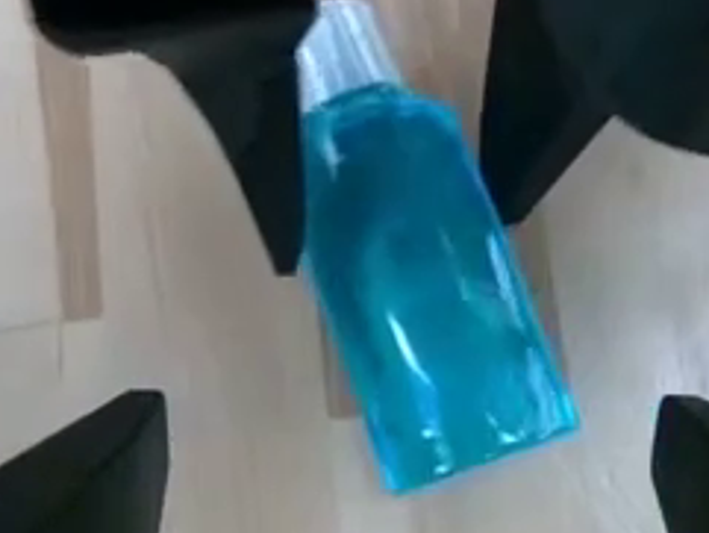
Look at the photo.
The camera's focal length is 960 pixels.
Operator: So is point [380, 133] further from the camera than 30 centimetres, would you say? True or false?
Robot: False
